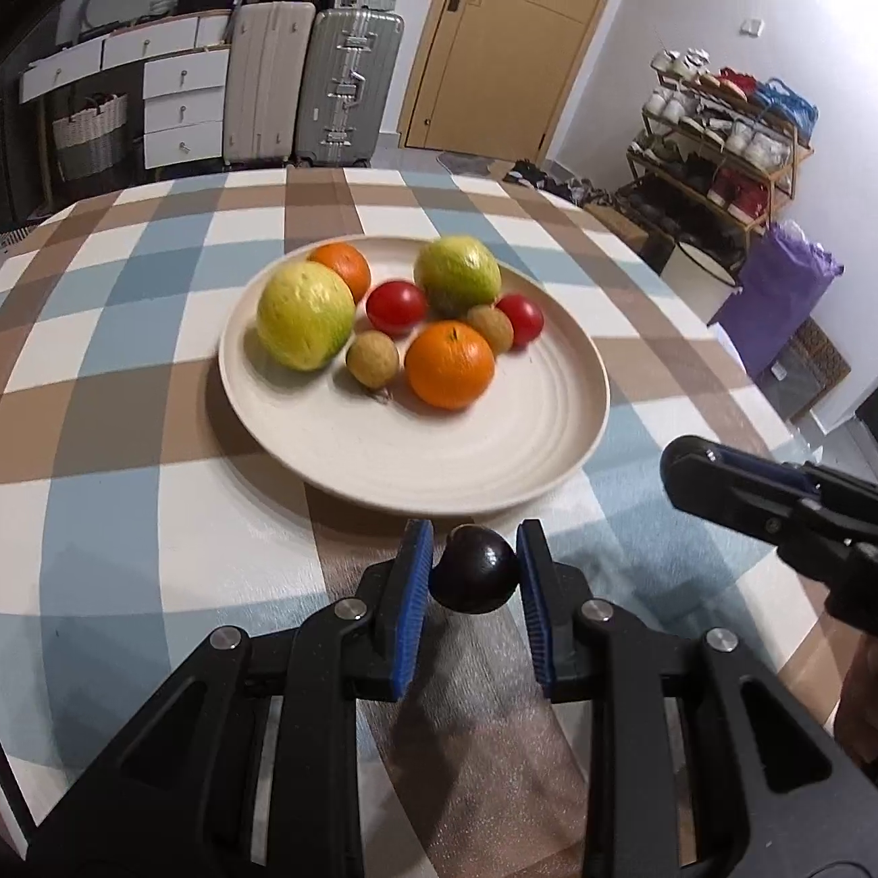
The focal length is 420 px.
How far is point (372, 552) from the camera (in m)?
0.149
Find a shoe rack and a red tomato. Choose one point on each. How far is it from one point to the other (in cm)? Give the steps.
Shoe rack: at (780, 181), depth ~ 95.6 cm
Red tomato: at (525, 315), depth ~ 23.0 cm
Gap in the image plane ~ 128.4 cm
Depth gap = 95.6 - 23.0 = 72.6 cm
Distance = sqrt(gap in the image plane**2 + depth gap**2) = sqrt(128.4**2 + 72.6**2) = 147.5 cm
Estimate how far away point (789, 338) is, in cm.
107.6
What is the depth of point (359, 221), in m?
0.312
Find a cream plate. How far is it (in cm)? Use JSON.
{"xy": [401, 455], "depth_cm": 17.7}
